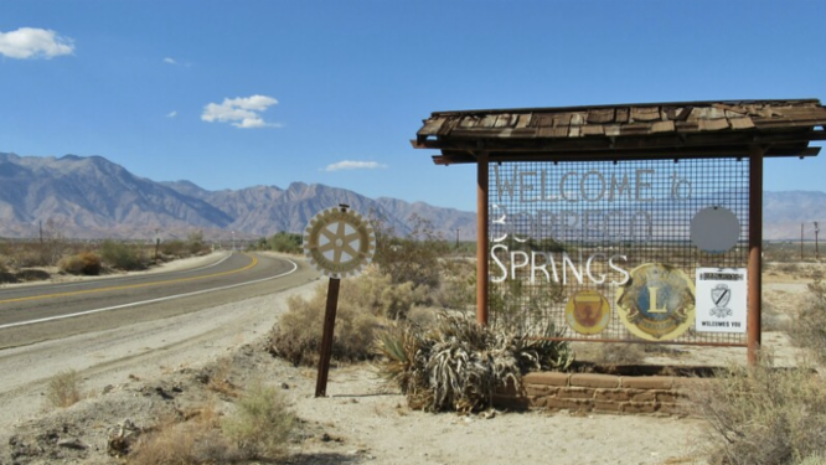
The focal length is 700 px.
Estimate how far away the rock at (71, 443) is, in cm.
611.7
